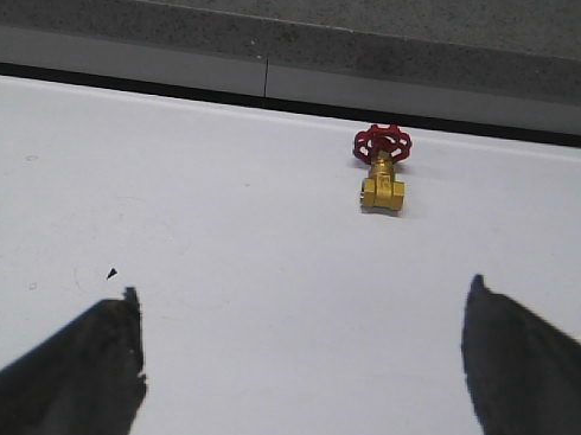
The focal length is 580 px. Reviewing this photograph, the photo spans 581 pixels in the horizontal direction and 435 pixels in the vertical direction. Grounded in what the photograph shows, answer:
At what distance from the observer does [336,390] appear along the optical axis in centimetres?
36.9

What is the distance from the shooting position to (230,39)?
533 mm

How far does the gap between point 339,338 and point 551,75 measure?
1.058ft

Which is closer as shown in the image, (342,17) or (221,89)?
(342,17)

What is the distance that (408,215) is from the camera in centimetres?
49.2

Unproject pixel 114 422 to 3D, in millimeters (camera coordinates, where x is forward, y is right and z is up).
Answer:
(101, -30, -35)

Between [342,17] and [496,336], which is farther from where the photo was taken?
[342,17]

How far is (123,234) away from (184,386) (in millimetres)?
139

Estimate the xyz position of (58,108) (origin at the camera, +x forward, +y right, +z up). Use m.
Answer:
(0.552, -0.219, 0.103)

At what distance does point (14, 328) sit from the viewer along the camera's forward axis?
1.249 ft

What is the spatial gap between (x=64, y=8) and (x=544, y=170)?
47.0cm

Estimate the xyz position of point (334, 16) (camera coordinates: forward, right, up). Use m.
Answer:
(0.531, 0.041, 0.186)

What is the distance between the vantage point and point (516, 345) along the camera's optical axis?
96mm

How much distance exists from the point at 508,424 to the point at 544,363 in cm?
1.5

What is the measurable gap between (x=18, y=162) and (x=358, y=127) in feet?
1.021

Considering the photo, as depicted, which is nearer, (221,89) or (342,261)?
(342,261)

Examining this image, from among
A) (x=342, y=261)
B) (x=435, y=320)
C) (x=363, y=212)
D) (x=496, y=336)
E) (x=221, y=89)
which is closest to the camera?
(x=496, y=336)

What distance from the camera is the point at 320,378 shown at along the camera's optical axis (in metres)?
0.375

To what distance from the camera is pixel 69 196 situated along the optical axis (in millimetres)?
471

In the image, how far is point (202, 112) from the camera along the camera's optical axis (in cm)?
57.2

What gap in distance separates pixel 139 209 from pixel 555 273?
334 mm

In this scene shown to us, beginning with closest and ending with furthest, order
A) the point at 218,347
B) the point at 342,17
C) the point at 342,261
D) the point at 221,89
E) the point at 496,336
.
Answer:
the point at 496,336, the point at 218,347, the point at 342,261, the point at 342,17, the point at 221,89

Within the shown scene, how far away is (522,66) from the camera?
1.721 ft
